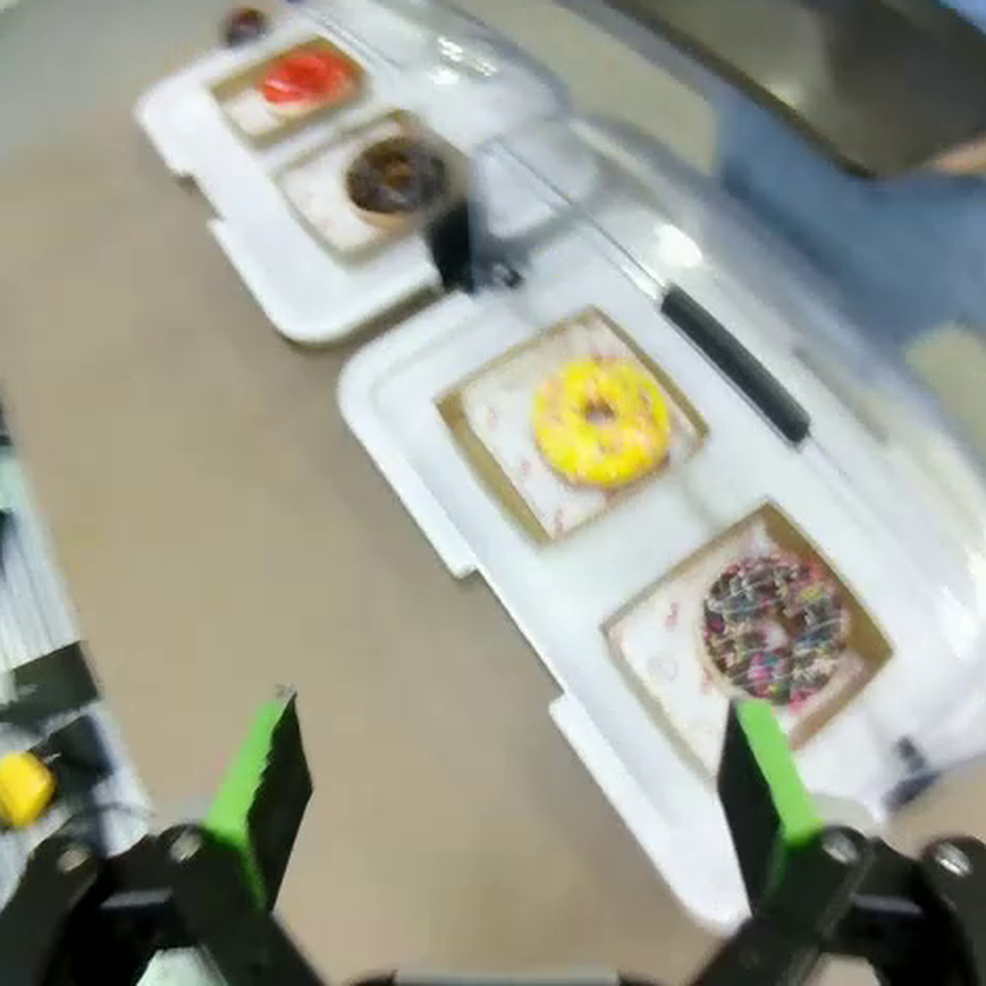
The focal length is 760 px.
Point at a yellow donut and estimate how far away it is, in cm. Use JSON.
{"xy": [601, 411], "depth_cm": 49.8}
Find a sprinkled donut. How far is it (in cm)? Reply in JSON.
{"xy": [774, 612], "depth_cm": 42.3}
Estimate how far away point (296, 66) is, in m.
0.69
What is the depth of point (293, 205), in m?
0.65
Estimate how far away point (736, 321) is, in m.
0.32
